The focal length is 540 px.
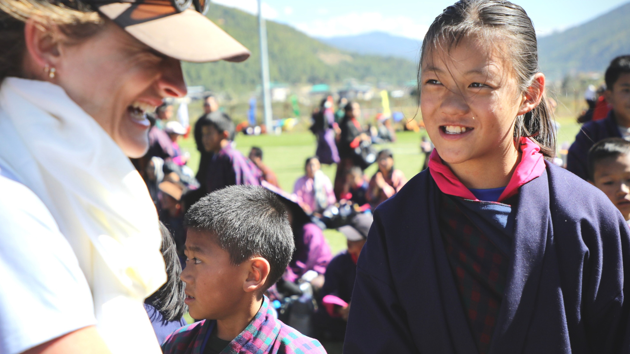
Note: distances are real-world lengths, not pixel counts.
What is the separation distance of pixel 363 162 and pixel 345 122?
0.77 m

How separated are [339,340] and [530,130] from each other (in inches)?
119

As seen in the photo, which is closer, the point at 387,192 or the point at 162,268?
the point at 162,268

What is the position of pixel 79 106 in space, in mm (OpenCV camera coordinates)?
(-407, -122, 935)

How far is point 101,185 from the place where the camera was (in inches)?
36.2

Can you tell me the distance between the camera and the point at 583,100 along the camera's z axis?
38172 millimetres

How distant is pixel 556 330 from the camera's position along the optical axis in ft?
4.75

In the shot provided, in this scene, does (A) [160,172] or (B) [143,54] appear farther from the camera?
(A) [160,172]

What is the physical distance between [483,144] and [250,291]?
42.2 inches

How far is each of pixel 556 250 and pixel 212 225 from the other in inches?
50.5

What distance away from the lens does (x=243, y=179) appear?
5.32 metres

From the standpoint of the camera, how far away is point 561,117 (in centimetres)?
2840

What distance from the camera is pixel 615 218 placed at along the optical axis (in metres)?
1.56

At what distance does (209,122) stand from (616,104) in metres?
3.81

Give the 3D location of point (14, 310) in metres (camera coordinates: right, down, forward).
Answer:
(-0.42, 0.19, 0.77)

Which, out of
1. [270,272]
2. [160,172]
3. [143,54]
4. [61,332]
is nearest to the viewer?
[61,332]

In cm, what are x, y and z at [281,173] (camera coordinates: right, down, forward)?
(-91, -11, 1450)

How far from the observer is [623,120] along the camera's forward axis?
4.02 meters

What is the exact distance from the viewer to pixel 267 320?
6.64 feet

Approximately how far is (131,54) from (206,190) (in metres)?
4.35

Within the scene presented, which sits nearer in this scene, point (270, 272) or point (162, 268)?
point (162, 268)

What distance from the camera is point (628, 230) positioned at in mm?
1551

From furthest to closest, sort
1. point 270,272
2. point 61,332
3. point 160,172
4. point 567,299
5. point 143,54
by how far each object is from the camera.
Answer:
point 160,172
point 270,272
point 567,299
point 143,54
point 61,332
